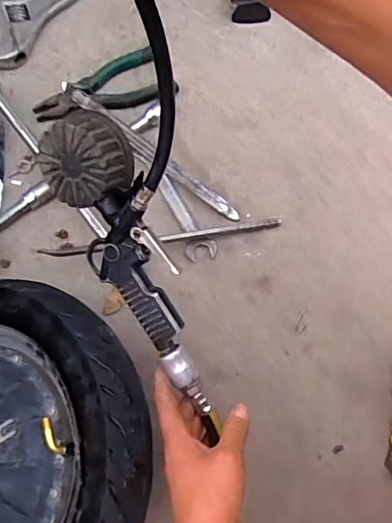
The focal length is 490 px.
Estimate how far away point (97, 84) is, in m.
0.658
